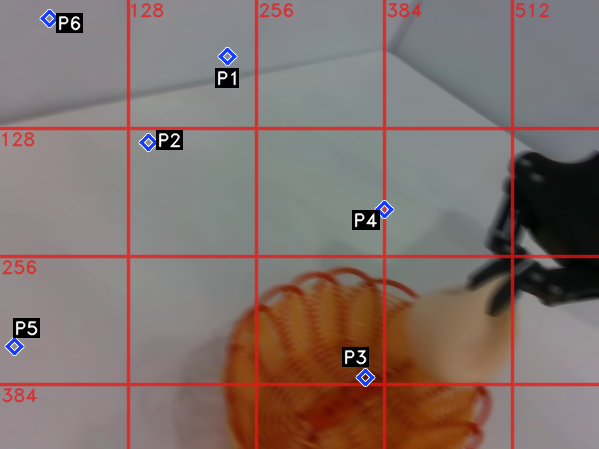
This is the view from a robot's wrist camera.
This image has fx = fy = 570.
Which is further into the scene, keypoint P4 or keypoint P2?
Keypoint P4
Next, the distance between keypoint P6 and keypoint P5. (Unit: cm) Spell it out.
Twenty-two centimetres
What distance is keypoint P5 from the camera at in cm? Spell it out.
Twenty-nine centimetres
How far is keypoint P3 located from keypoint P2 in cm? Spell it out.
Twenty-five centimetres
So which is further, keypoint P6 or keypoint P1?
Keypoint P1
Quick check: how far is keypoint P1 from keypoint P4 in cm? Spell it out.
Twenty-two centimetres
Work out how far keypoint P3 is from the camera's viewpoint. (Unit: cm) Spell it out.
Thirty-six centimetres
